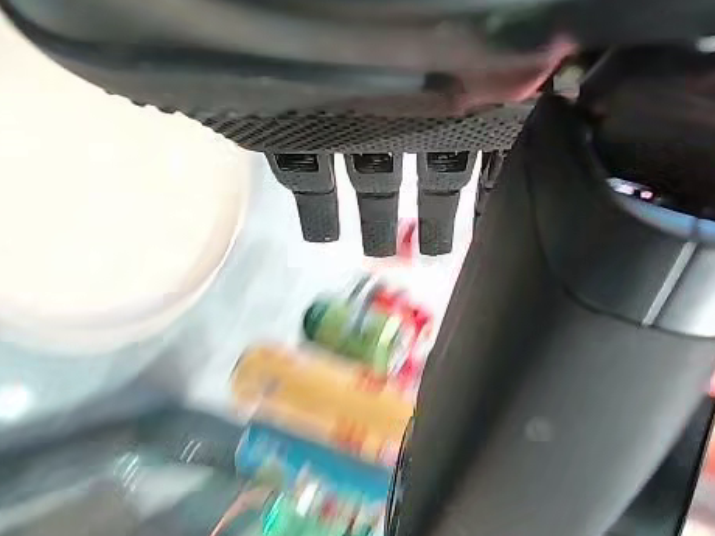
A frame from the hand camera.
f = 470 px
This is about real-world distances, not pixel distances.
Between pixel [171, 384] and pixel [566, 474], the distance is 38.9 centimetres.
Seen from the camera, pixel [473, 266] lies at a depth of 6.3 centimetres.
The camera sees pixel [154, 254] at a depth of 33.2 centimetres.
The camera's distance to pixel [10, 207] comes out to 24.9 centimetres.
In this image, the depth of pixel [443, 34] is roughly 4.8 centimetres.
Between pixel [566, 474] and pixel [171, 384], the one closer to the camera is pixel [566, 474].
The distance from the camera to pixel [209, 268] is 36.8 centimetres.
